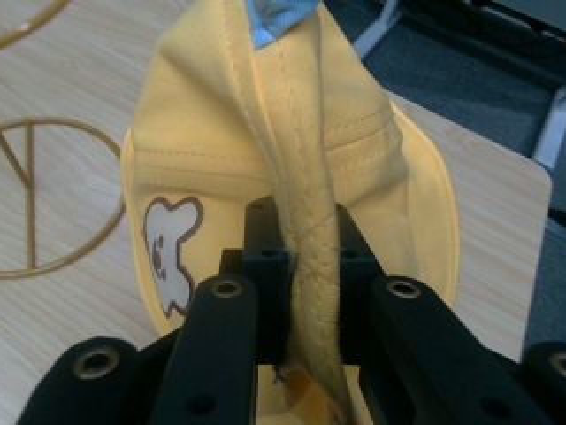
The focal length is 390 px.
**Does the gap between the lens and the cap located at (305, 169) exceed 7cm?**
yes

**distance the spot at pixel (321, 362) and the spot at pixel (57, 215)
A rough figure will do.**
29cm

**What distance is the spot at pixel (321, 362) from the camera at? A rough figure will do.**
8cm

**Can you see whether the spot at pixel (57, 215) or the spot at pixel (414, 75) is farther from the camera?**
the spot at pixel (414, 75)

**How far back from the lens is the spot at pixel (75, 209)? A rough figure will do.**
30cm

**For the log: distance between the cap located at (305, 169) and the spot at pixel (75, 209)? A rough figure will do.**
28cm

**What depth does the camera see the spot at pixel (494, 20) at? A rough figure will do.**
171cm

